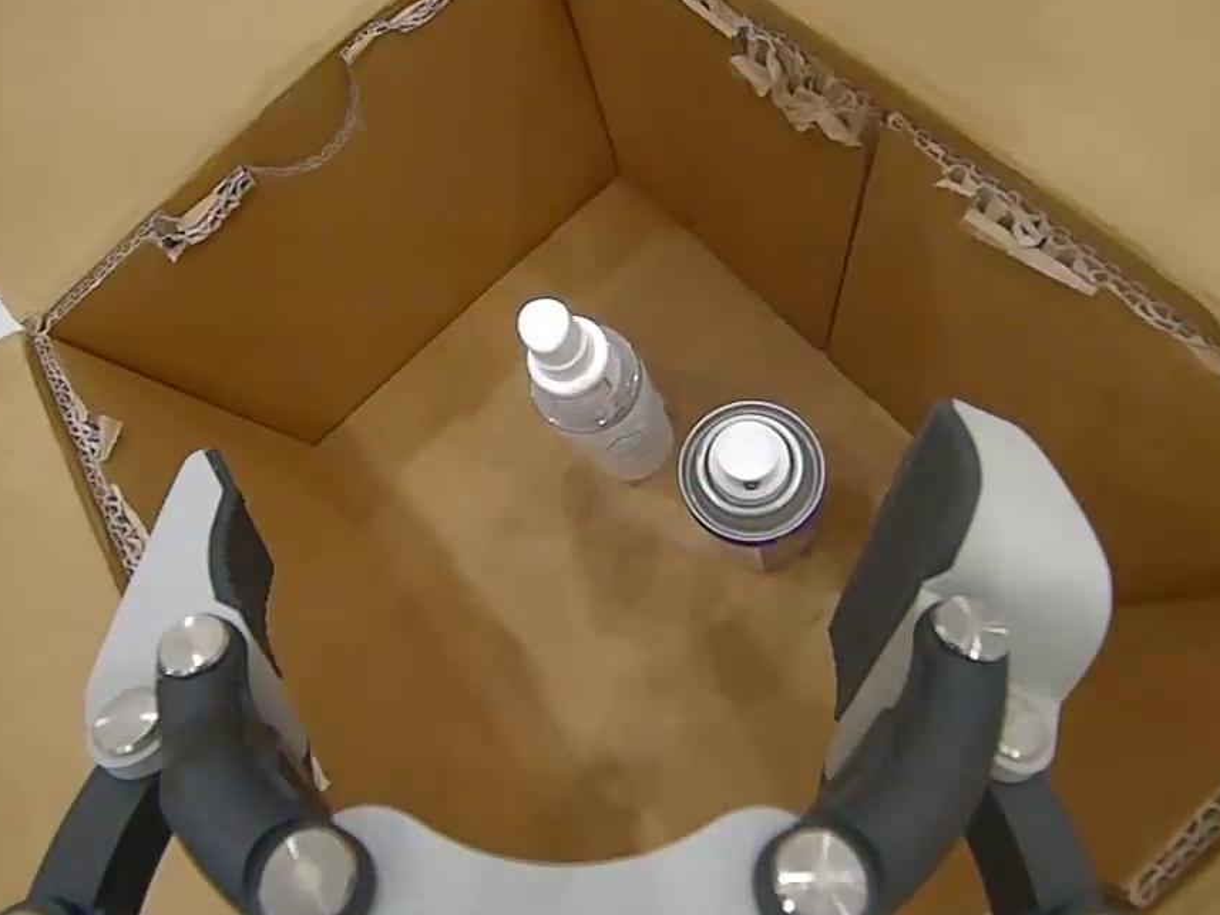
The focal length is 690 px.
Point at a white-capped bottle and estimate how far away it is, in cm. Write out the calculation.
Position in the image: (590, 383)
Endpoints: (553, 426), (631, 347)
Span in pixels = sqrt((631 - 553)^2 + (426 - 347)^2) = 111 px
Actual span: about 3.6 cm
Distance = focal length * actual span / span in pixels = 690 * 3.6 / 111 = 22.4 cm
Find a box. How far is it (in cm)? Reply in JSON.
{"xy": [937, 34], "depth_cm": 15.6}
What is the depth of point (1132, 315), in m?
0.137
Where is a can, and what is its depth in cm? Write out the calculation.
Position in the image: (753, 467)
Endpoints: (707, 530), (809, 427)
Span in pixels = sqrt((809 - 707)^2 + (530 - 427)^2) = 145 px
Actual span: about 4.2 cm
Distance = focal length * actual span / span in pixels = 690 * 4.2 / 145 = 20.0 cm
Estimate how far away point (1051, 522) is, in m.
0.081
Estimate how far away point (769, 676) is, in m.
0.270
